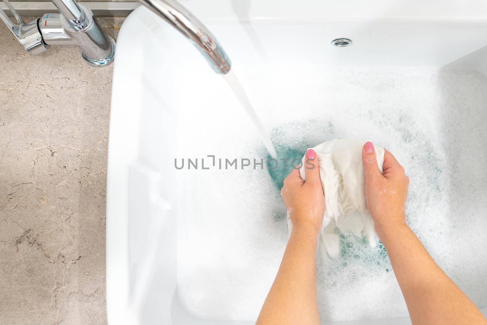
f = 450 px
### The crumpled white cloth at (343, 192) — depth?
Approx. 71.8 centimetres.

